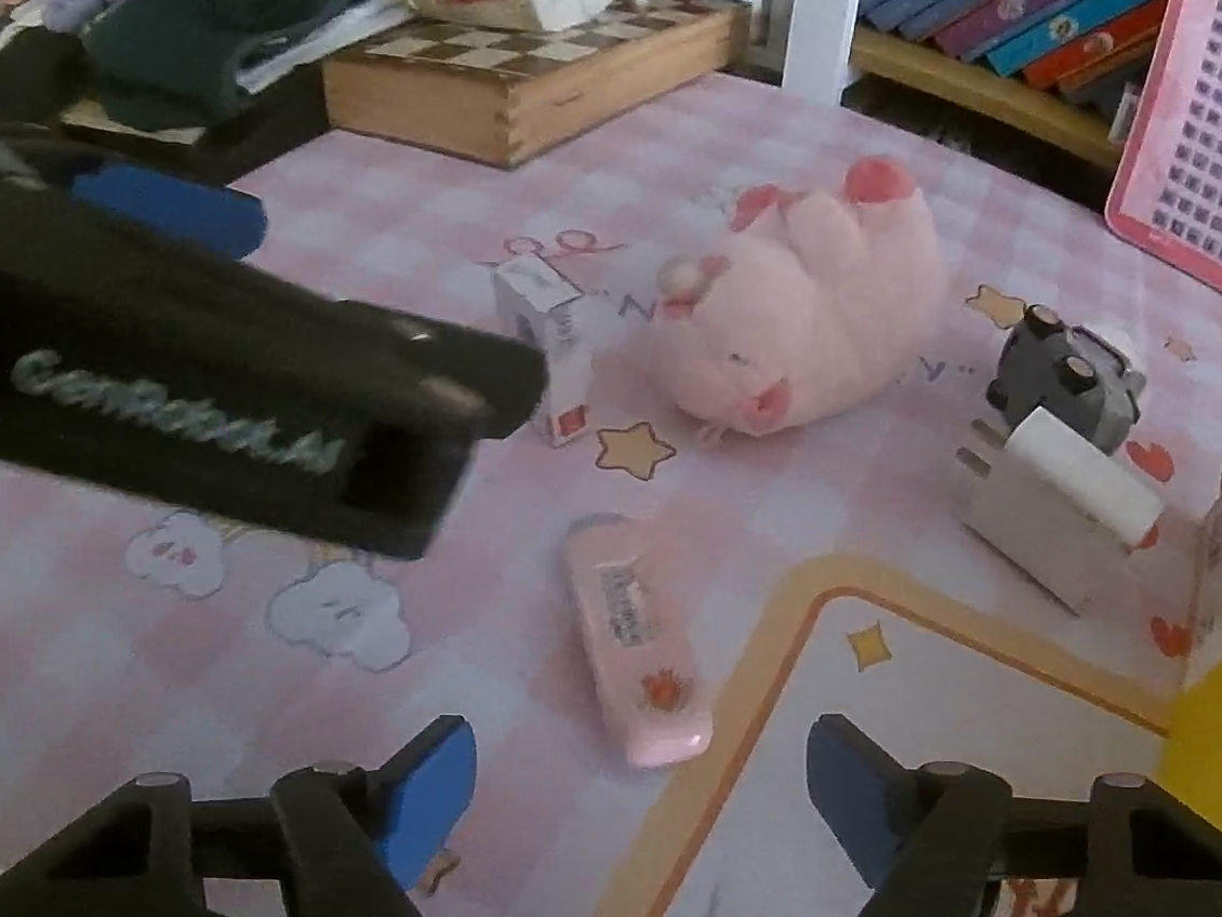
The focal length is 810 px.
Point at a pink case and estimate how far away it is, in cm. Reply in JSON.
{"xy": [655, 704], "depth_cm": 18.5}
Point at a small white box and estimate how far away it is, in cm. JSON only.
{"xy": [535, 298], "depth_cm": 22.3}
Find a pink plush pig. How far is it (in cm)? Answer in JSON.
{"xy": [818, 298], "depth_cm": 23.0}
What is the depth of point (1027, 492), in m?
0.22
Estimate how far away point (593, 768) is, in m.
0.20
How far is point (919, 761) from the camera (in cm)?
19.9
